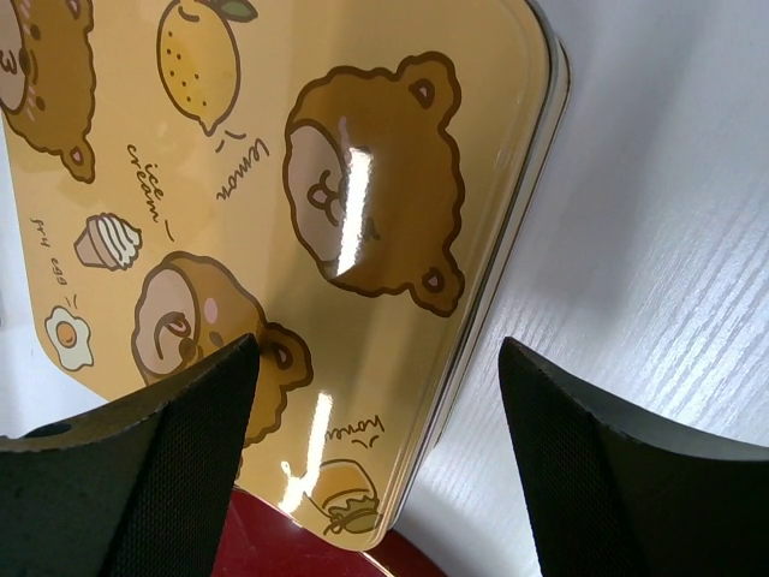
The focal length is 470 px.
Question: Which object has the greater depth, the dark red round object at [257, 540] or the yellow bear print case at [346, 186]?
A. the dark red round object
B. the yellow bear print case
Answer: A

